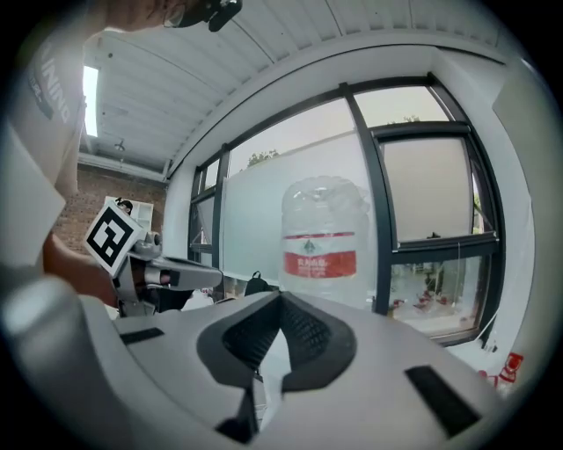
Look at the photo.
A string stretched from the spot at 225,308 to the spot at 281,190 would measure 114.9 centimeters.
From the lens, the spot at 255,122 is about 138.4 centimeters away.
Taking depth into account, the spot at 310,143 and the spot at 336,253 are 110.3 centimeters apart.
